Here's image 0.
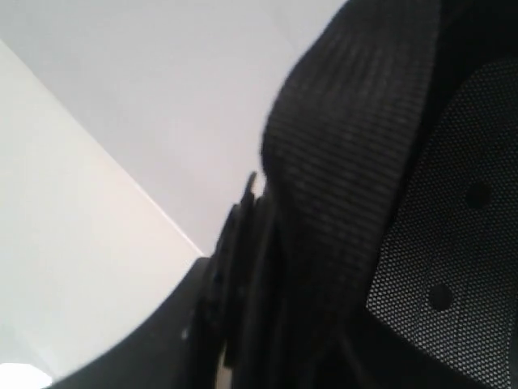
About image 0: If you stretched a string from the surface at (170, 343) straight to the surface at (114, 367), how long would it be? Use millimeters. About 11 millimeters.
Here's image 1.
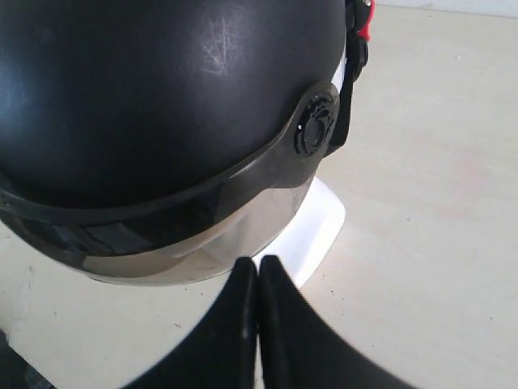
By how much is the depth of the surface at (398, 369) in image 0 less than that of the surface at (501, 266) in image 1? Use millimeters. 342 millimeters.
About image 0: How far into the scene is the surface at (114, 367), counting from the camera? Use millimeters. About 67 millimeters.
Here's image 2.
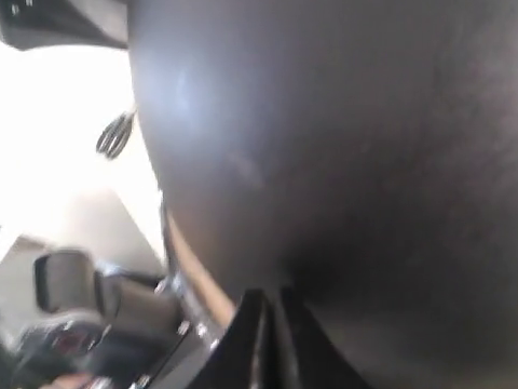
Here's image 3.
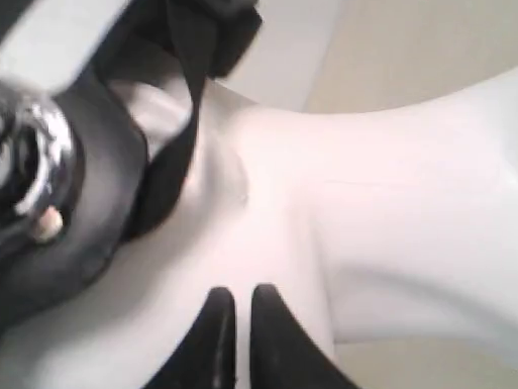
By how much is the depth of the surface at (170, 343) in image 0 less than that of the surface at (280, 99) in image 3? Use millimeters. 753 millimeters.
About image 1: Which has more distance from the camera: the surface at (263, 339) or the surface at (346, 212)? The surface at (346, 212).
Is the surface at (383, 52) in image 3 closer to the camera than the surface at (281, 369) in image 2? No.
